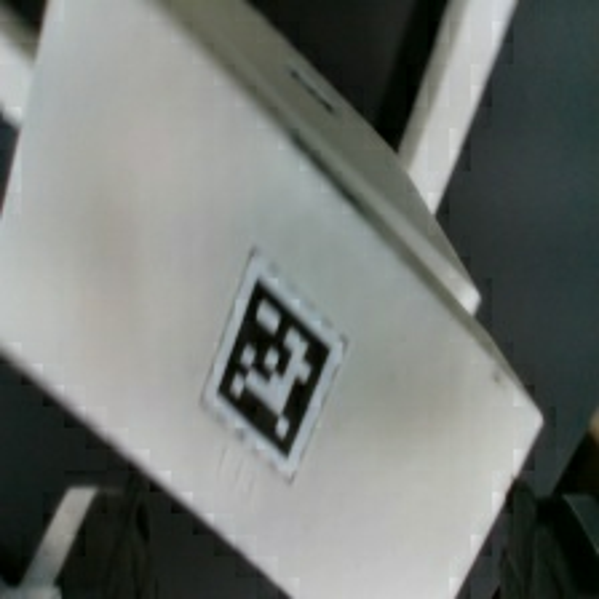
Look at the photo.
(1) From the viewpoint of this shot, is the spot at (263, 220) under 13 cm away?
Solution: yes
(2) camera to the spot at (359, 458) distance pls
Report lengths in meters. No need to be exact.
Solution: 0.10 m, roughly.
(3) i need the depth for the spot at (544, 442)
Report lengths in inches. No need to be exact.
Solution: 12 in from the camera.
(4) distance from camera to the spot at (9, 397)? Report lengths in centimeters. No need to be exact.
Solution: Roughly 28 cm.
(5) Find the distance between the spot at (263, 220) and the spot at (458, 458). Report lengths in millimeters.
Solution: roughly 57 mm
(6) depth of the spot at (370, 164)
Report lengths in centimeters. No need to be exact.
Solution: Approximately 15 cm.
